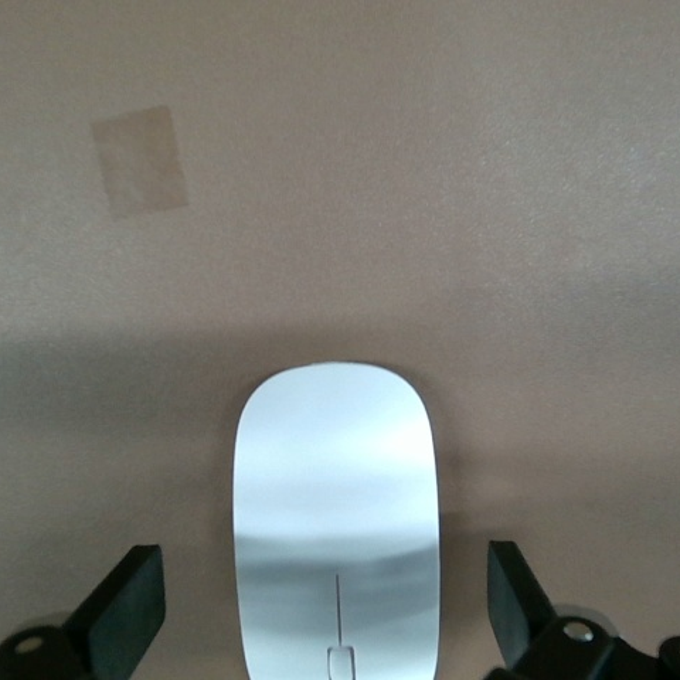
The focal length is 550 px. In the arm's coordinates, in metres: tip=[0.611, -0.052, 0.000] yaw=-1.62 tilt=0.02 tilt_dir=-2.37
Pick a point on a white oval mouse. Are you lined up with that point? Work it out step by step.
White oval mouse: at (335, 519)
Where the gripper would land: (328, 553)
Offset right in the picture ≈ 0.002 m
Offset up in the picture ≈ 0.015 m
Picture right, in the arm's axes = (cos(yaw), sin(yaw)) = (cos(-1.62), sin(-1.62)) = (-0.049, -0.999)
Picture up, in the arm's axes = (-sin(yaw), cos(yaw)) = (0.999, -0.049)
Move = offset right × picture right + offset up × picture up = 0.002 × (-0.049, -0.999) + 0.015 × (0.999, -0.049) = (0.015, -0.003) m
Target = tip + move = (0.611, -0.052) + (0.015, -0.003) = (0.626, -0.055) m
Length of the move = √(0.015² + (-0.003)²) = 0.015 m
Lined up (within 0.02 m)? 0.015 < 0.02, so yes
